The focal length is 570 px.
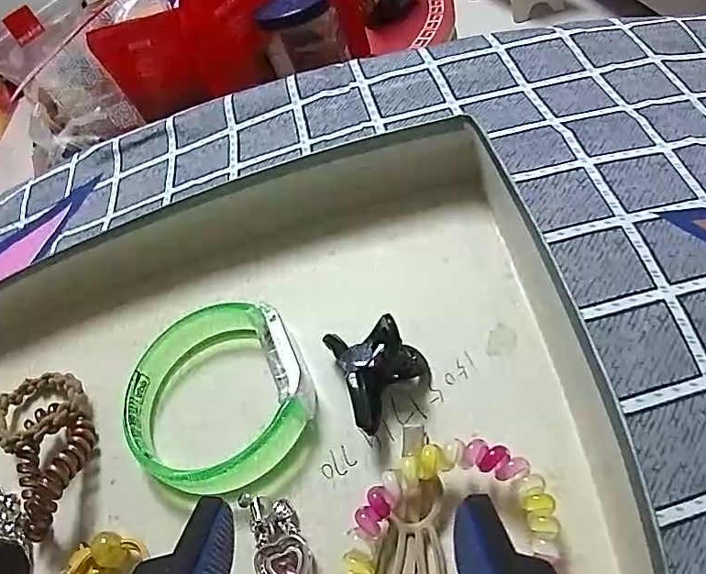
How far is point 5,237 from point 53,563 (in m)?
0.266

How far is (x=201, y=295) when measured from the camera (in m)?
0.246

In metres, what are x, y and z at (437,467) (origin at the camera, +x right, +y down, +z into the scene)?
(0.025, 0.051, 0.155)

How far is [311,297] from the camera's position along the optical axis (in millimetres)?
227

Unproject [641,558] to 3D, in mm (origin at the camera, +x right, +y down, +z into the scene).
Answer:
(75, 67, 119)

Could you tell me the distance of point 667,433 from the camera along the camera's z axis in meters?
0.157

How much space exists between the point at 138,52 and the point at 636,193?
60.0cm

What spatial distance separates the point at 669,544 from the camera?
135 mm

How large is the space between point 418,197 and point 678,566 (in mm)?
176

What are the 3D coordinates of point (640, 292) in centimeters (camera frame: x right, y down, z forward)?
(10.7, -0.1, 19.2)

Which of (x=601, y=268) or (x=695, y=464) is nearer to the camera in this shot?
(x=695, y=464)

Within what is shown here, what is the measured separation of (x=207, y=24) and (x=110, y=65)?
0.163 m

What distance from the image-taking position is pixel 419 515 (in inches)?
6.12

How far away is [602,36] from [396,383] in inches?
10.33

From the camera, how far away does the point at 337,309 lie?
220 mm

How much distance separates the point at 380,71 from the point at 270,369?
0.210 m

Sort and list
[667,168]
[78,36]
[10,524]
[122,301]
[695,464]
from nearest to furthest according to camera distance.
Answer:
[695,464] < [10,524] < [667,168] < [122,301] < [78,36]

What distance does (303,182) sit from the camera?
0.239 m

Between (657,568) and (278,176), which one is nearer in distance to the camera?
(657,568)

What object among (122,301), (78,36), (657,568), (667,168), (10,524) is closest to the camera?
(657,568)

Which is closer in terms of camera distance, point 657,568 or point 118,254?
point 657,568

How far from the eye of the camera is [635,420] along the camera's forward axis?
6.42 inches

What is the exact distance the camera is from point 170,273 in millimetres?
255
